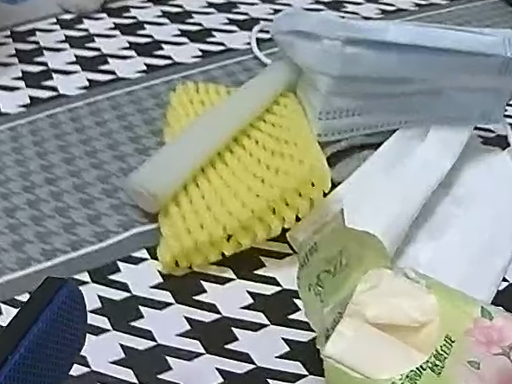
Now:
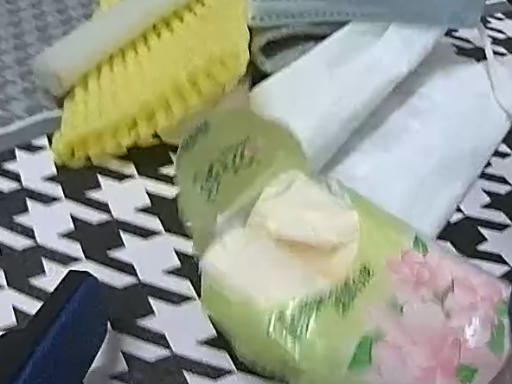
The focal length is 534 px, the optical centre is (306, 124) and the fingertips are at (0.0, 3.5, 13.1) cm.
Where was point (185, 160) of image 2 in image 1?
[303, 273]
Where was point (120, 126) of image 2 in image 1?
[219, 238]
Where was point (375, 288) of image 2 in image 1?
[457, 351]
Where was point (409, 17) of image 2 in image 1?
[445, 120]
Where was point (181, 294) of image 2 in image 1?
[295, 373]
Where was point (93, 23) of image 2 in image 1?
[171, 144]
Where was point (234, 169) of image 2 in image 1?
[334, 273]
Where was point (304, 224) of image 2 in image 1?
[395, 309]
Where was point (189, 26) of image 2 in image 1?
[261, 144]
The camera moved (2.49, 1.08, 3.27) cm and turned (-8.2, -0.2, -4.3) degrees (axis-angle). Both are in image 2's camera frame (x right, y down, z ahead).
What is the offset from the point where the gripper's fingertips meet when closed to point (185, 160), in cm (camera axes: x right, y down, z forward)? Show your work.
Same point in image 1: (303, 273)
Lens distortion: small
Without the rotation = (303, 273) rotated by (8.2, 0.2, 4.3) degrees = (297, 193)
Parallax in x = 297 − 185 = 112 px
Pixels from centre = 297 − 306 = -9 px
Depth = (focal length × move right − pixels from centre × move ahead) ÷ parallax = (534 × 2.49 − (-9) × 3.27) ÷ 112 = (1329.66 − (-29.43)) ÷ 112 = 1359.09 ÷ 112 = 12.1 cm
Right of the camera = (x − centre x) × depth ÷ focal length = (185 − 306) × 12.1 ÷ 534 = -2.7 cm
Down from the camera = (y − centre y) × depth ÷ focal length = (160 − 124) × 12.1 ÷ 534 = 0.8 cm
From the fingertips = (right, down, depth) − fingertips = (-2.7, 0.8, 12.1) − (0.0, 3.5, 13.1) = (-2.7, -2.7, -1.0) cm
Would the fingertips close on that exact spot? no
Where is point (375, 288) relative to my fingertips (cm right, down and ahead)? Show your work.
Same point in image 1: (457, 351)
Lens distortion: too large to triangulate
Depth ≈ 11.2 cm
Right of the camera ≈ 1.5 cm
Down from the camera ≈ 3.6 cm
From the fingertips = (right, down, depth) − fingertips = (1.5, 3.6, 11.2) − (0.0, 3.5, 13.1) = (1.5, 0.1, -1.9) cm
Would the fingertips close on that exact spot? yes
